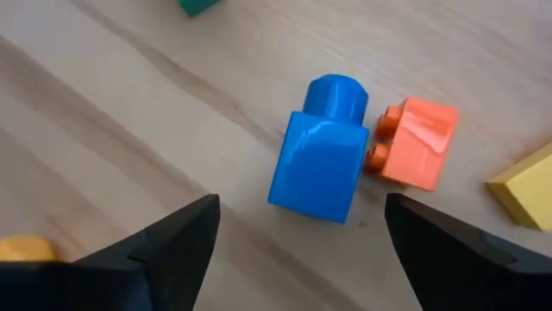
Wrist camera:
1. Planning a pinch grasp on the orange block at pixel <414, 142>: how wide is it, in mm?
32
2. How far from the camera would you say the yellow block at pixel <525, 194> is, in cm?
11.2
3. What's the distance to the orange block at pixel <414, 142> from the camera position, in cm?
10.5
